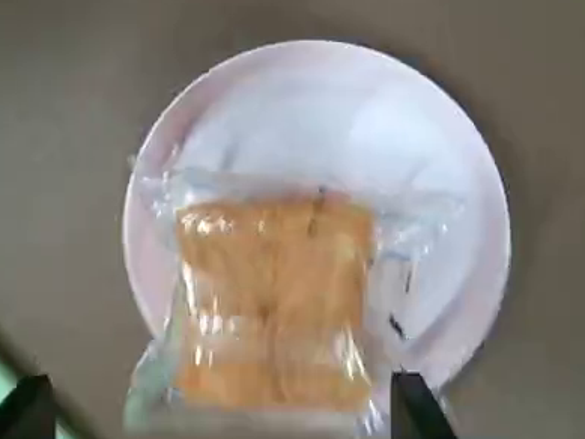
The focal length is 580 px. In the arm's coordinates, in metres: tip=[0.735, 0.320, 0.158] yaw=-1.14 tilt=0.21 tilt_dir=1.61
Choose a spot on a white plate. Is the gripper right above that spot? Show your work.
White plate: at (376, 104)
Spot straight below the gripper: (270, 311)
Gap right in the picture ≈ 0.039 m
Gap up in the picture ≈ 0.083 m
Picture right, in the arm's axes = (cos(yaw), sin(yaw)) = (cos(-1.14), sin(-1.14)) = (0.418, -0.909)
Picture up, in the arm's axes = (-sin(yaw), cos(yaw)) = (0.909, 0.418)
Move = gap right × picture right + gap up × picture up = 0.039 × (0.418, -0.909) + 0.083 × (0.909, 0.418) = (0.092, -0.001) m
Target = tip + move = (0.735, 0.320) + (0.092, -0.001) = (0.827, 0.319) m
Length of the move = √(0.092² + (-0.001)²) = 0.092 m
Lined up (within 0.02 m)? 0.092 ≥ 0.02, so no
